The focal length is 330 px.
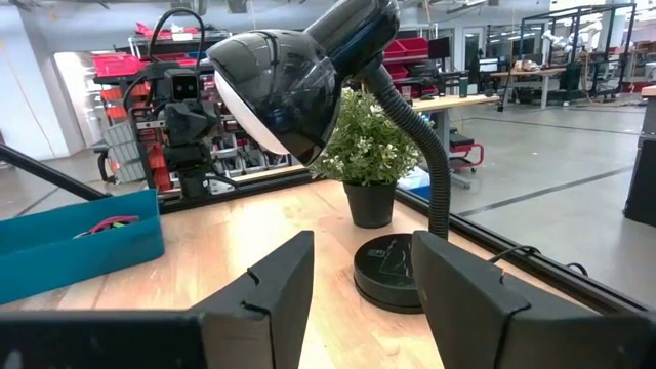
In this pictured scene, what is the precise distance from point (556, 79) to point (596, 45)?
1.973 feet

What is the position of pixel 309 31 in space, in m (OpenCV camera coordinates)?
(-0.017, -0.127, 0.270)

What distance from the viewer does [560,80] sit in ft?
16.34

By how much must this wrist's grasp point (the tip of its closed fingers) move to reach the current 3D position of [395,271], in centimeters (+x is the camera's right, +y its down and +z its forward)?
(6.0, 7.4, 25.2)

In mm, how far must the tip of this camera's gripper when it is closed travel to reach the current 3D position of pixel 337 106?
192

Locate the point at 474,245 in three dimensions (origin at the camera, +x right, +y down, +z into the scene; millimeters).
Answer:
(192, 78, 441)

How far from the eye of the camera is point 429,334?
30.8cm

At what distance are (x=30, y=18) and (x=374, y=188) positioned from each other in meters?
5.65

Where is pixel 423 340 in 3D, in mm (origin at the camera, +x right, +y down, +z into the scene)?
(85, 140, 301)

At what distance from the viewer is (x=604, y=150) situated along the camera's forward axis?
3.24m

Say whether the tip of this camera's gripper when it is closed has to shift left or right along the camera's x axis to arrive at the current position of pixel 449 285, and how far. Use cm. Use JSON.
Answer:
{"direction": "right", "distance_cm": 1.8}

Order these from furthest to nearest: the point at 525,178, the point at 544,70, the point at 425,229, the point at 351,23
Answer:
1. the point at 544,70
2. the point at 525,178
3. the point at 425,229
4. the point at 351,23

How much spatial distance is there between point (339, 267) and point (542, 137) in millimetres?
4282

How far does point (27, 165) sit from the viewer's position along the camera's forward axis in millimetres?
570

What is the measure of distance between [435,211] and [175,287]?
33.5 centimetres

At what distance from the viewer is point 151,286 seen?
43.2 cm

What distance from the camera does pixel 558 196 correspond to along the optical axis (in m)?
2.36

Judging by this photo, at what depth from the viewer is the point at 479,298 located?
0.07 metres

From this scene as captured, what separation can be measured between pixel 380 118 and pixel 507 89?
19.391ft

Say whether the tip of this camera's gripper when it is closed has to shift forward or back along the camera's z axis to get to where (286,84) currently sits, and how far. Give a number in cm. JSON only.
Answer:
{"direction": "forward", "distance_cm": 14.6}

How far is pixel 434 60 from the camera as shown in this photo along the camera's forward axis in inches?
171.38

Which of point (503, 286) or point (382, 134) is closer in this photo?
point (503, 286)

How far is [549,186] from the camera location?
253.4 centimetres

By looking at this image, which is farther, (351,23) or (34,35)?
(34,35)

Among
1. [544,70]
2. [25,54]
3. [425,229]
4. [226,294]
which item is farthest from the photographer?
[544,70]

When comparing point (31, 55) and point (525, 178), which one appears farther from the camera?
point (31, 55)

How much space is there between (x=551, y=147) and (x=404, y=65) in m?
1.96
